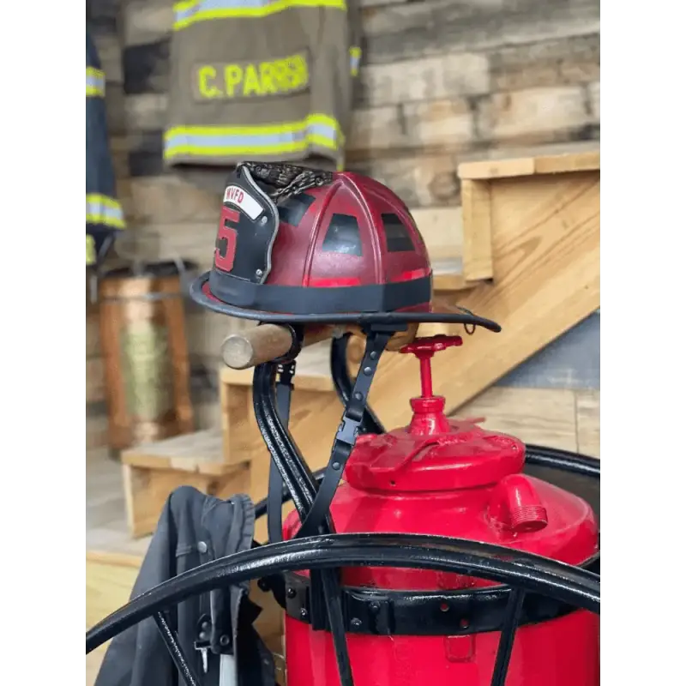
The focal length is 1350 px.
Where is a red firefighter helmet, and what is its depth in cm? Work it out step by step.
Position in the image: (317, 252)
Edges: (219, 231), (497, 327)
Apparent size = √((497 - 219)² + (327 - 231)²) = 294 px
Actual size ≈ 35.4 cm
Distance = focal length × actual size / apparent size = 1350 × 35.4 / 294 = 162.6 cm
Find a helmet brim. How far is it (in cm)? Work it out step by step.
Position in the image: (339, 318)
Edges: (190, 295), (499, 326)
Apparent size = √((499 - 190)² + (326 - 295)²) = 311 px
Actual size ≈ 37.4 cm
Distance = focal length × actual size / apparent size = 1350 × 37.4 / 311 = 162.3 cm
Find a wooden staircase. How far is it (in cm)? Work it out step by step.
Position in the image: (476, 273)
Edges: (86, 573), (596, 200)
Apparent size = √((596 - 86)² + (573 - 200)²) = 632 px
Actual size ≈ 104.3 cm
Distance = focal length × actual size / apparent size = 1350 × 104.3 / 632 = 222.8 cm
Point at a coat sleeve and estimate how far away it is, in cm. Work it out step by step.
Position in the image: (97, 163)
Edges: (87, 31), (100, 257)
Apparent size = √((100 - 87)² + (257 - 31)²) = 226 px
Actual size ≈ 47.2 cm
Distance = focal length × actual size / apparent size = 1350 × 47.2 / 226 = 281.9 cm
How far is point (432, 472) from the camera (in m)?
1.662
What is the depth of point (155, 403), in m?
2.827
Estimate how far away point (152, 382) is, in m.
2.831
